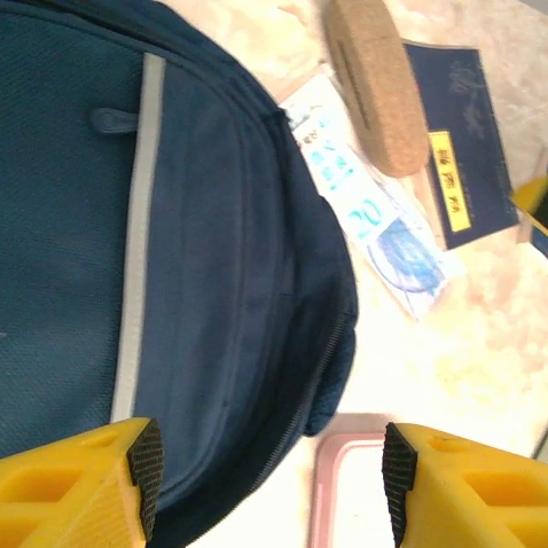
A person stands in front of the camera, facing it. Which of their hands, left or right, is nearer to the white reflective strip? Right.
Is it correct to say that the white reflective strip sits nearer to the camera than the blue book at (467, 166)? Yes.
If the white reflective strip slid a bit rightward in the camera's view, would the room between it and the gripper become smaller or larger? Smaller.
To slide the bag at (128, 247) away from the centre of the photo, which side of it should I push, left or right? Right.
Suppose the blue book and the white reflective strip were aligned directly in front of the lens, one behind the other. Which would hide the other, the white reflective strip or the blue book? The white reflective strip.
